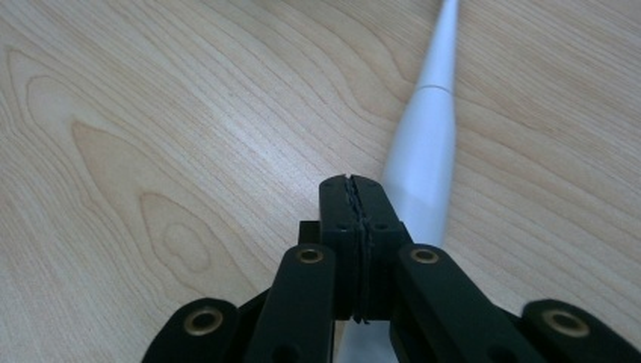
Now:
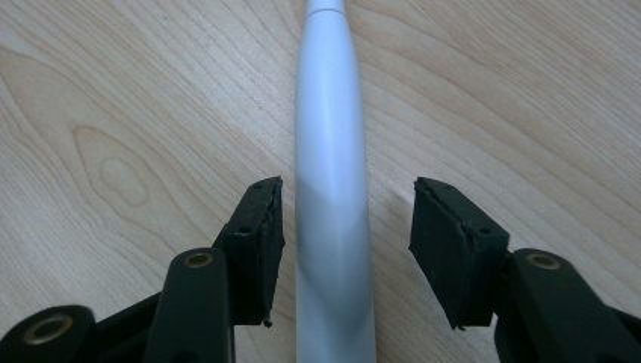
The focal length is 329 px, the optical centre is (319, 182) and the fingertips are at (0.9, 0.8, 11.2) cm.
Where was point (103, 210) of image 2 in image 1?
[164, 277]
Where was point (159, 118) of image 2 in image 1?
[223, 184]
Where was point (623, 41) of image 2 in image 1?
out of view
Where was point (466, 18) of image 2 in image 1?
[510, 89]
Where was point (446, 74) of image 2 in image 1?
[500, 139]
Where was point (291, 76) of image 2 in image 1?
[350, 144]
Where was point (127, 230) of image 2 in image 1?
[188, 298]
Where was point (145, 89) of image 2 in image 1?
[211, 158]
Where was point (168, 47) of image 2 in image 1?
[233, 120]
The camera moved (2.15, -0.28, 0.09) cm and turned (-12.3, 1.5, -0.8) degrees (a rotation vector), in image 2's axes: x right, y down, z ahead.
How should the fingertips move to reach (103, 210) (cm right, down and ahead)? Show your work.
In image 1: (164, 277)
Lens distortion: small
Without the rotation = (164, 277) rotated by (12.3, -1.5, 0.8) degrees = (158, 202)
Disparity in x = 158 - 103 = 55 px
Pixels from centre = 158 - 319 = -161 px
Depth = (focal length · move right - pixels from centre · move ahead) / disparity = (329 · 2.15 - (-161) · 0.09) / 55 = (707.35 - (-14.49)) / 55 = 721.84 / 55 = 13.1 cm
Right of the camera = (x - centre x) · depth / focal length = (103 - 319) · 13.1 / 329 = -8.6 cm
Down from the camera = (y - centre y) · depth / focal length = (210 - 182) · 13.1 / 329 = 1.1 cm
Offset = (right, down, depth) - fingertips = (-8.6, 1.1, 13.1) - (0.9, 0.8, 11.2) = (-9.5, 0.3, 1.9) cm
Between the fingers? no
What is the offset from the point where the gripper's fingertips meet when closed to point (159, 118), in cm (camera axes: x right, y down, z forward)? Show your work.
In image 1: (223, 184)
Lens distortion: small
Without the rotation = (223, 184) rotated by (12.3, -1.5, 0.8) degrees = (212, 111)
Disparity in x = 212 - 159 = 53 px
Pixels from centre = 212 - 319 = -107 px
Depth = (focal length · move right - pixels from centre · move ahead) / disparity = (329 · 2.15 - (-107) · 0.09) / 53 = (707.35 - (-9.63)) / 53 = 716.98 / 53 = 13.5 cm
Right of the camera = (x - centre x) · depth / focal length = (159 - 319) · 13.5 / 329 = -6.6 cm
Down from the camera = (y - centre y) · depth / focal length = (118 - 182) · 13.5 / 329 = -2.6 cm
Offset = (right, down, depth) - fingertips = (-6.6, -2.6, 13.5) - (0.9, 0.8, 11.2) = (-7.5, -3.4, 2.3) cm
Between the fingers? no
